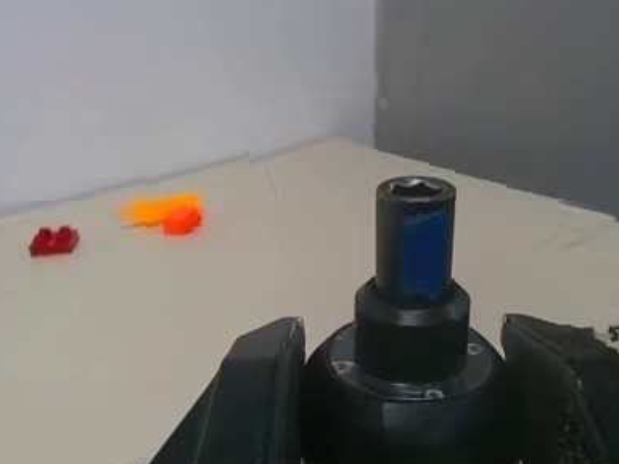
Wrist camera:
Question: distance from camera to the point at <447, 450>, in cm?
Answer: Estimated at 7.8 cm.

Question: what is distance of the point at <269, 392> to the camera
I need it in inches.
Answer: Somewhere near 2.8 in.

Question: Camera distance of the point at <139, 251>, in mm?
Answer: Around 524 mm.

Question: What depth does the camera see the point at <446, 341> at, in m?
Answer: Roughly 0.081 m from the viewpoint.

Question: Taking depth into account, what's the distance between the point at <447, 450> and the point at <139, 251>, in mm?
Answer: It's about 472 mm.

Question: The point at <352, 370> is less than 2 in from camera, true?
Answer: No

